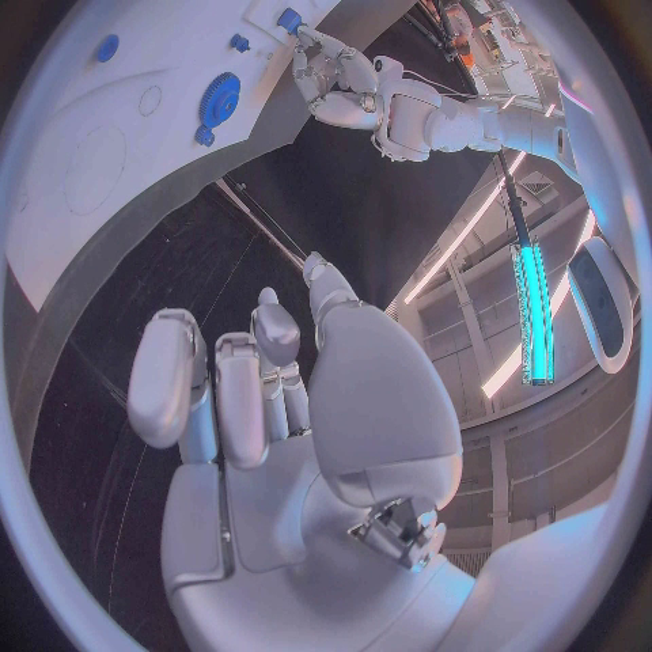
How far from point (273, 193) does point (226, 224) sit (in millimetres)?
366

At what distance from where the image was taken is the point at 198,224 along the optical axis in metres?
0.661

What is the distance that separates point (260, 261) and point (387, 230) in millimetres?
889

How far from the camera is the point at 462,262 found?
2.387 meters

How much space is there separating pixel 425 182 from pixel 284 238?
1.018 metres

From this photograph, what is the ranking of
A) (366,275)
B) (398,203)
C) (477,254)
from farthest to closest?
(477,254)
(366,275)
(398,203)

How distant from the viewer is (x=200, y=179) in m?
0.236

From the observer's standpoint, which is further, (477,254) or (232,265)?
(477,254)

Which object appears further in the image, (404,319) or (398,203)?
(404,319)

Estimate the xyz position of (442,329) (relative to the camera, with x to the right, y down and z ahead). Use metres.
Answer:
(1.851, 0.046, 2.417)

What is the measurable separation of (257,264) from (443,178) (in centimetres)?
133.6

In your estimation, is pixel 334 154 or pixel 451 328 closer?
pixel 334 154

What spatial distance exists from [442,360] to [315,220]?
242.3 cm

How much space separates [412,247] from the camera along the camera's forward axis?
4.168ft

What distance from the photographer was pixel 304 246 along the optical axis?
1.175m

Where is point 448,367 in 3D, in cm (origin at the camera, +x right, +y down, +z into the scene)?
(188.9, 49.1, 227.0)

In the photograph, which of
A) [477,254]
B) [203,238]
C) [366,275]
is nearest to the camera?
[203,238]

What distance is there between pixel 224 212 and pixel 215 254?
18.2 cm

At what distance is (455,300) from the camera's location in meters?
2.302

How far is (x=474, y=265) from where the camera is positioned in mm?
2275

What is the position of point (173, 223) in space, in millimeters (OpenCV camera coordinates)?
(-613, -342, 574)

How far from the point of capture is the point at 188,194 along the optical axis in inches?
9.09

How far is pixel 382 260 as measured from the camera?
4.298 ft
